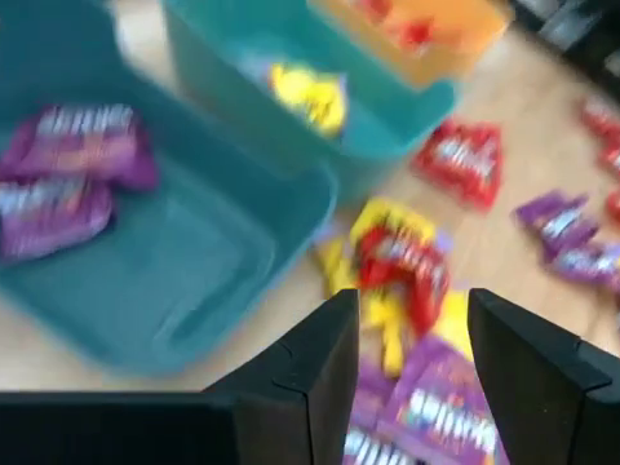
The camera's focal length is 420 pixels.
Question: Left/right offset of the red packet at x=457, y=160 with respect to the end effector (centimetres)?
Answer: Right 6.3 centimetres.

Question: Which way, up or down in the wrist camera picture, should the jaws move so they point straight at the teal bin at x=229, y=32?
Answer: Up.

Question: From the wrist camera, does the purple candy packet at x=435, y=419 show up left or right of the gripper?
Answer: Right.

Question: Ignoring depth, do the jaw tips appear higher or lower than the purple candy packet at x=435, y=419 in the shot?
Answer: Higher.

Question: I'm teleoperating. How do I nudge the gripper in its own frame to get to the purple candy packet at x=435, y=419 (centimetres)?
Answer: Right 2.5 centimetres; down 12.5 centimetres; forward 9.4 centimetres.

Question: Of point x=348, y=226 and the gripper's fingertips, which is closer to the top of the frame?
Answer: Point x=348, y=226.

